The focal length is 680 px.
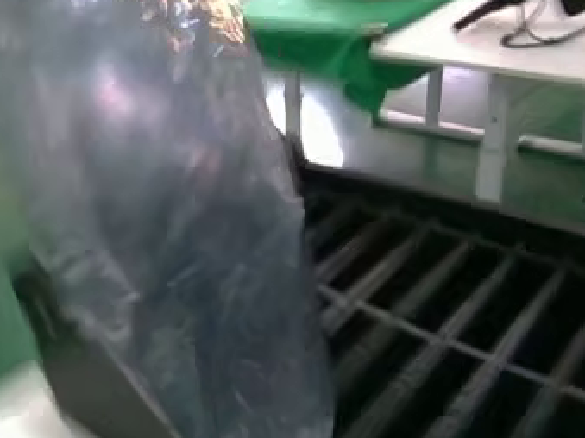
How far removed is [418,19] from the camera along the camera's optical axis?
5.805 feet

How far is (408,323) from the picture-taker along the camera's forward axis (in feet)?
1.735

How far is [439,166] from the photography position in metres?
2.375

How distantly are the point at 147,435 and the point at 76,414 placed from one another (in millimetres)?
108

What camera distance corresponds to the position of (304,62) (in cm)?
176.3

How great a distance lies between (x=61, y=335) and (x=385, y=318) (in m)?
0.252

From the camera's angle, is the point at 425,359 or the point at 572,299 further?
the point at 572,299

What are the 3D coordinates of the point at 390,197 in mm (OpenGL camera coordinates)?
(90, 20, -656)

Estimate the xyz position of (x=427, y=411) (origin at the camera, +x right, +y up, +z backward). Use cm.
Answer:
(8.8, -12.8, -46.9)

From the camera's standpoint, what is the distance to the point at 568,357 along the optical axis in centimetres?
49.7

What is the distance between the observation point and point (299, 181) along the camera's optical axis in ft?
2.271

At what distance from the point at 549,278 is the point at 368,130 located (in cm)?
209.6

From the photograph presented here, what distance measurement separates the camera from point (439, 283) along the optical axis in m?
0.562

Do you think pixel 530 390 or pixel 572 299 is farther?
pixel 572 299

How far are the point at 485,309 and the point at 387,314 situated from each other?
0.074m

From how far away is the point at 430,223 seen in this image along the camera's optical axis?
0.631 meters

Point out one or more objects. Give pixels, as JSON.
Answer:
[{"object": "bag", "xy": [163, 154]}]
